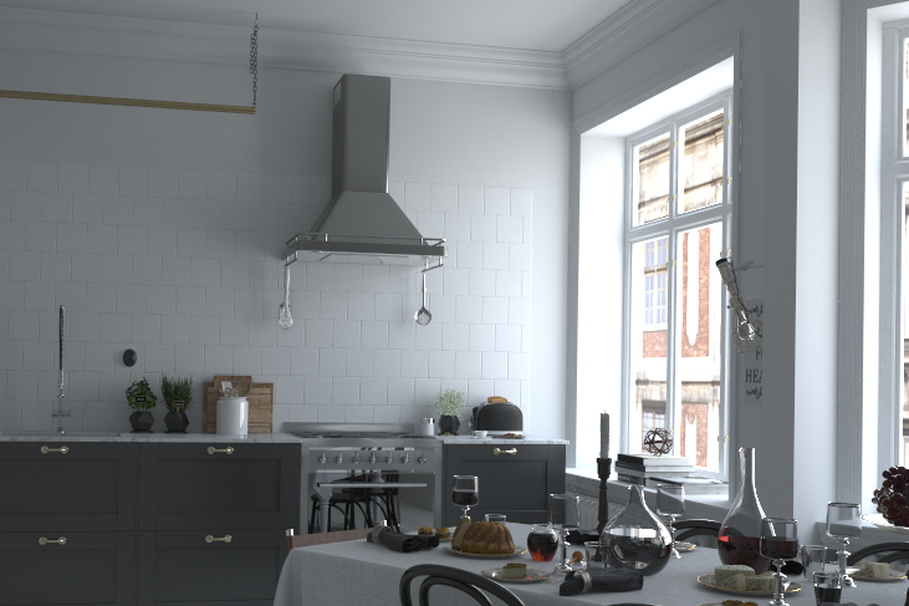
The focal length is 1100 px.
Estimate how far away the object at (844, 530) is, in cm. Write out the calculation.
Opposite edges: (845, 502), (842, 585)
Physical size: about 21.8 cm
Apparent size = sqrt((845 - 842)^2 + (585 - 502)^2) = 83 px
Depth = focal length * physical size / apparent size = 1100 * 21.8 / 83 = 288.9 cm
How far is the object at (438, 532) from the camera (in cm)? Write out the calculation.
Opposite edges: (405, 533), (451, 539)
Physical size: about 15.2 cm
Apparent size = sqrt((451 - 405)^2 + (539 - 533)^2) = 46 px
Depth = focal length * physical size / apparent size = 1100 * 15.2 / 46 = 363.5 cm
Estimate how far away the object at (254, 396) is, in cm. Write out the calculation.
Opposite edges: (203, 404), (273, 404)
Physical size: about 40.9 cm
Apparent size = 273 - 203 = 70 px
Depth = focal length * physical size / apparent size = 1100 * 40.9 / 70 = 642.7 cm
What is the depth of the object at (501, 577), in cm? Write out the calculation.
Opposite edges: (480, 573), (550, 576)
Physical size: about 18.6 cm
Apparent size = sqrt((550 - 480)^2 + (576 - 573)^2) = 70 px
Depth = focal length * physical size / apparent size = 1100 * 18.6 / 70 = 292.3 cm
